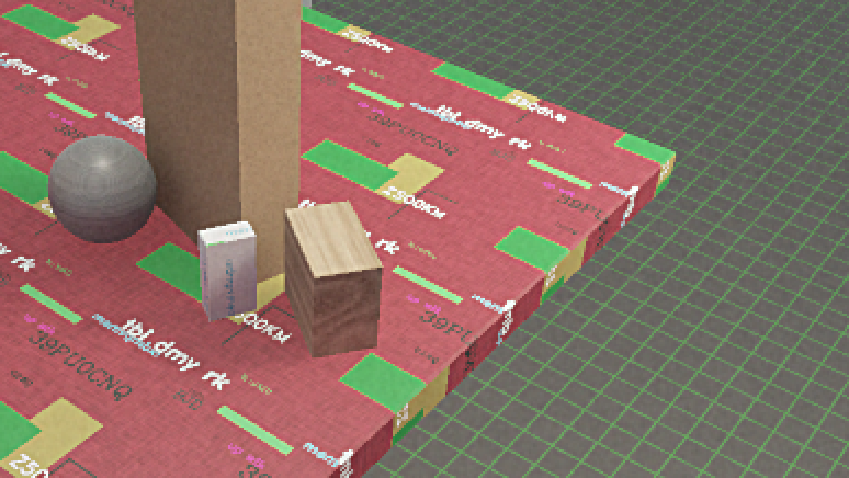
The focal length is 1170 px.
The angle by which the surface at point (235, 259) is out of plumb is 0 degrees.
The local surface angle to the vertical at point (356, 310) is 0 degrees.
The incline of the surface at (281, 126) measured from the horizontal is 90 degrees.
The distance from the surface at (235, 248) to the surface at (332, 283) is 6.4 cm.
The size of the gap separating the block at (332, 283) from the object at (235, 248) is 2.1 cm.
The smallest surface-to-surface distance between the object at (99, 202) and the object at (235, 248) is 6.4 cm.
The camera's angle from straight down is 53 degrees.
